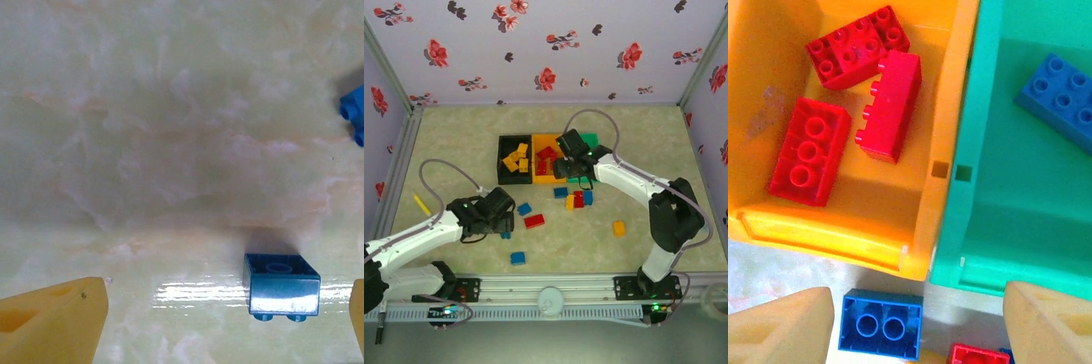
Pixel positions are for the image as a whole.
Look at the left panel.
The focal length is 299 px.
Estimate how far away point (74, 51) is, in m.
0.155
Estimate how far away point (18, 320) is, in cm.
7.1
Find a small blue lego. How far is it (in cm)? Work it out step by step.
Pixel: (283, 286)
Edge pixels: (248, 286), (319, 289)
Apparent size = sqrt((319 - 248)^2 + (289 - 286)^2) = 71 px
Real size: about 3.2 cm
Depth = focal length * real size / apparent size = 299 * 3.2 / 71 = 13.5 cm
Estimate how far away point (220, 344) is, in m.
0.166
